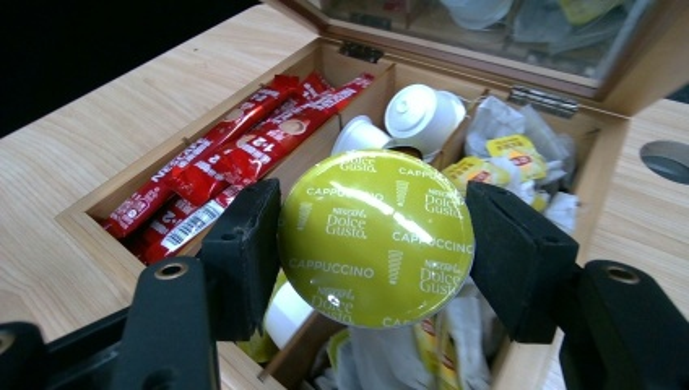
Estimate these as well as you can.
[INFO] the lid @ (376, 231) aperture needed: 46 millimeters.
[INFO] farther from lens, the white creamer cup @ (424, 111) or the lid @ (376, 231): The white creamer cup.
